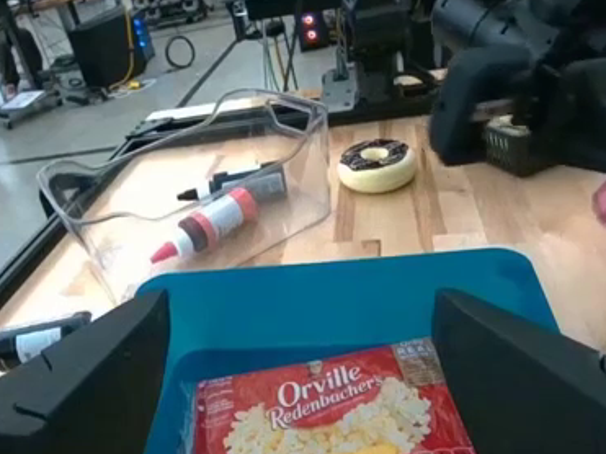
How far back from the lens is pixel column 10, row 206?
Maybe 111.4 inches.
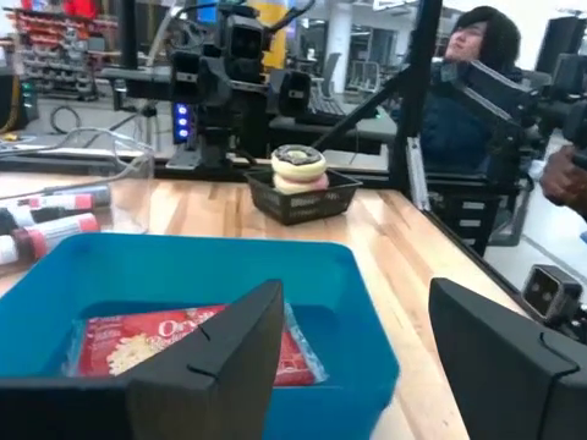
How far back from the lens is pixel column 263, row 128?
Maybe 40.3 inches.
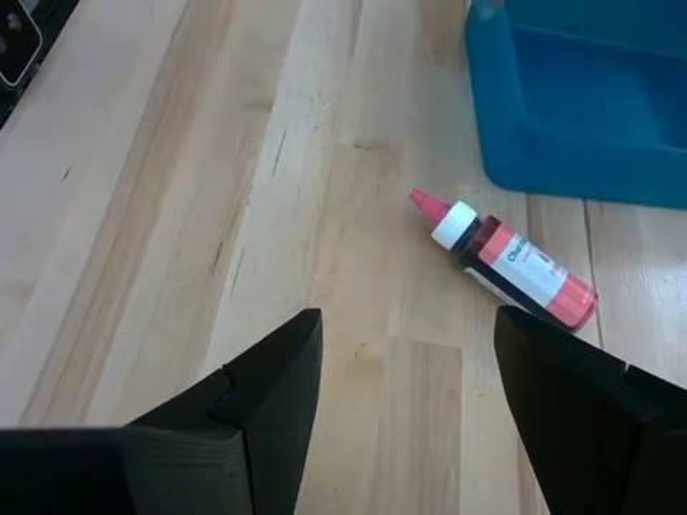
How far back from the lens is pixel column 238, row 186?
Maybe 10.9 inches.
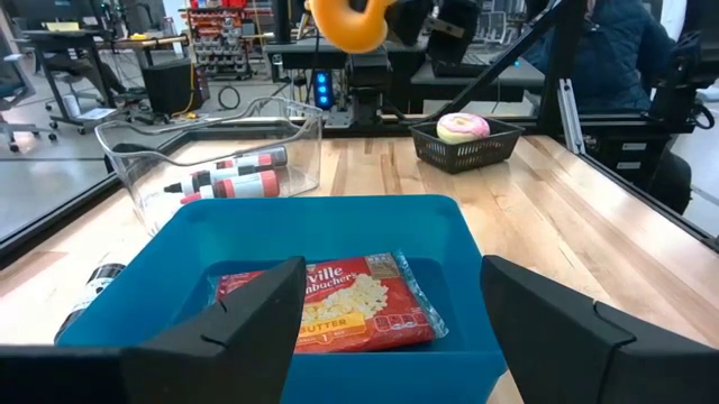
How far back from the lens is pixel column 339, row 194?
Maybe 19.9 inches.
